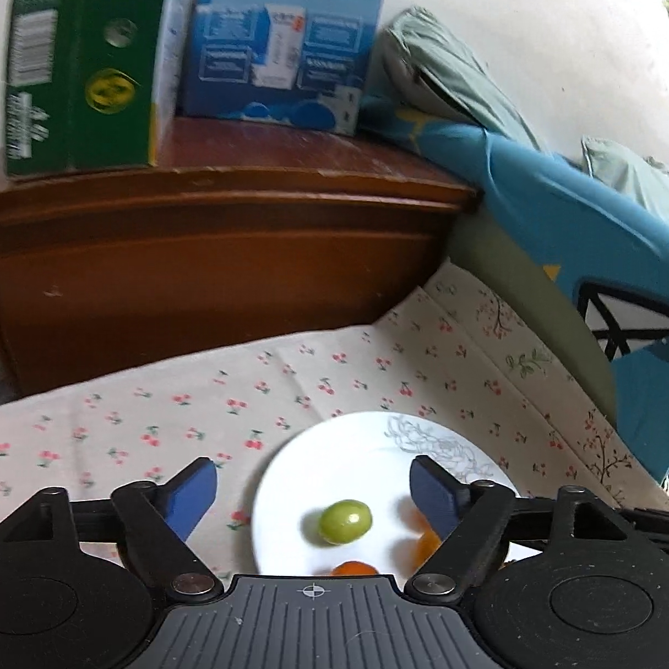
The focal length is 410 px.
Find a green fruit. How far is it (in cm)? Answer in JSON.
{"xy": [346, 522], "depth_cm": 23.8}
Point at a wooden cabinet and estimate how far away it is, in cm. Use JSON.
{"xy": [204, 271], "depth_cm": 33.5}
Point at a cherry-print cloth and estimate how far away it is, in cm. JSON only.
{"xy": [105, 425], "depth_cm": 27.8}
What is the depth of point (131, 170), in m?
0.24
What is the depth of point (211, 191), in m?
0.28
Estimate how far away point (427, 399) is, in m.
0.37
